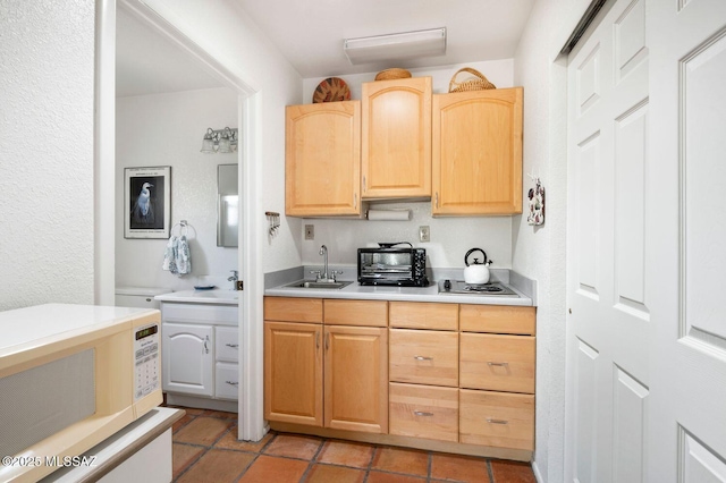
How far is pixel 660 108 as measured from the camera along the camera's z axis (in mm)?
825

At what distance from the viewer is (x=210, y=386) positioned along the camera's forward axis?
2441 millimetres

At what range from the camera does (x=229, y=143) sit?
9.28 feet

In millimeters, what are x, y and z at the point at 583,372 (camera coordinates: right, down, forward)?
(897, 532, 1401)

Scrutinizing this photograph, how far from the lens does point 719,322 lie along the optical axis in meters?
0.66

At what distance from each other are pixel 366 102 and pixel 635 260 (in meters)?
1.86

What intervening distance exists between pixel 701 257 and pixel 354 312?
1632mm

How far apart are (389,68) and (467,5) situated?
772 millimetres

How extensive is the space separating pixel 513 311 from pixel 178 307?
2235 millimetres

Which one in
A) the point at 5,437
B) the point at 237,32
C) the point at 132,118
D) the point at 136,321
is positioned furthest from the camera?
the point at 132,118

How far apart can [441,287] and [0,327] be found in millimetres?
2019

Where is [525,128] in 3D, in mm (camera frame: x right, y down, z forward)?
(992, -688, 2102)

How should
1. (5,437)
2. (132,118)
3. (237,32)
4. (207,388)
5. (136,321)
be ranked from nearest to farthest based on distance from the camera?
1. (5,437)
2. (136,321)
3. (237,32)
4. (207,388)
5. (132,118)

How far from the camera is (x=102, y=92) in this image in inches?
44.5

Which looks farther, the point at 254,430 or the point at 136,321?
the point at 254,430

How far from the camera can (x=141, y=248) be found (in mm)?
3074

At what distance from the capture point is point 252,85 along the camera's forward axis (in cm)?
208

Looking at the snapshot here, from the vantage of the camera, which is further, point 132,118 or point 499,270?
point 132,118

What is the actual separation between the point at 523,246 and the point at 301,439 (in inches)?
72.4

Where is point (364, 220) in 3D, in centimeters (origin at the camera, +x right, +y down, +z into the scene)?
(1, -17, 273)

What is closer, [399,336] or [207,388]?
[399,336]

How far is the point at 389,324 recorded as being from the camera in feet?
6.75

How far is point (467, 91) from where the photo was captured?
88.5 inches
